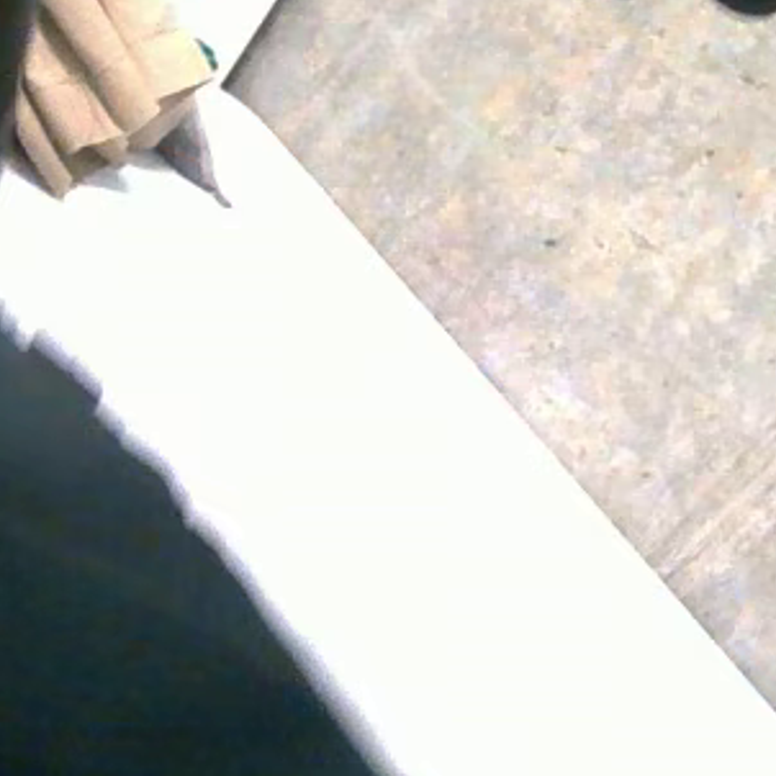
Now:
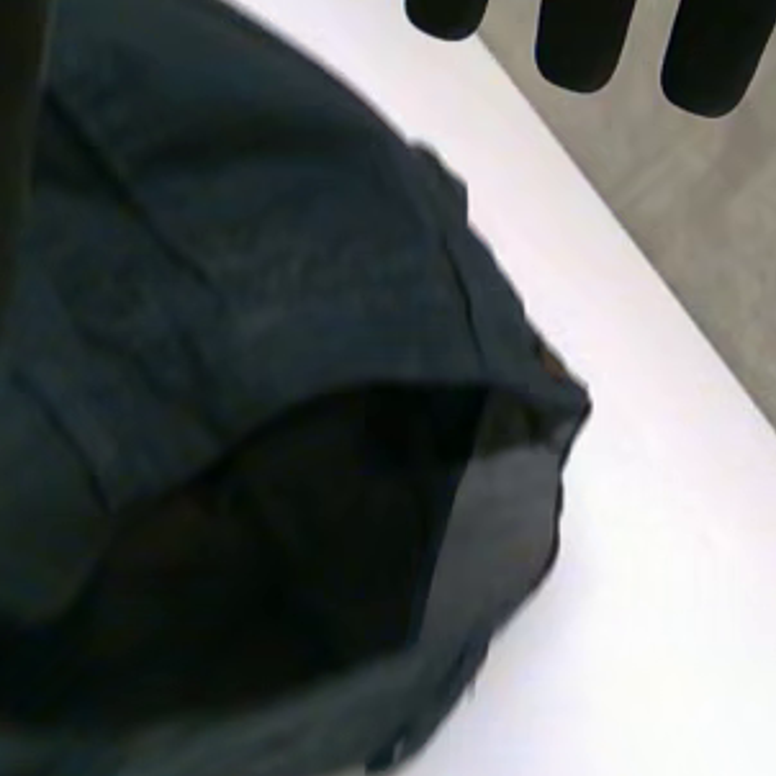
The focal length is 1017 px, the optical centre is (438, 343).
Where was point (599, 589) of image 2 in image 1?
out of view
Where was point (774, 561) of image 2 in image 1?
out of view
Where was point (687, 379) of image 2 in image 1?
out of view
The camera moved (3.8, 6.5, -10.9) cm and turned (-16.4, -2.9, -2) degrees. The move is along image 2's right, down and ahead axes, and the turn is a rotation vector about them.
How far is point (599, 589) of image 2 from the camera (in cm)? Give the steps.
Same point in image 1: out of view, so can't triangulate
Depth ≈ 44.6 cm
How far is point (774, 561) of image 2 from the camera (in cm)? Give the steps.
Same point in image 1: out of view, so can't triangulate
Depth ≈ 56.2 cm
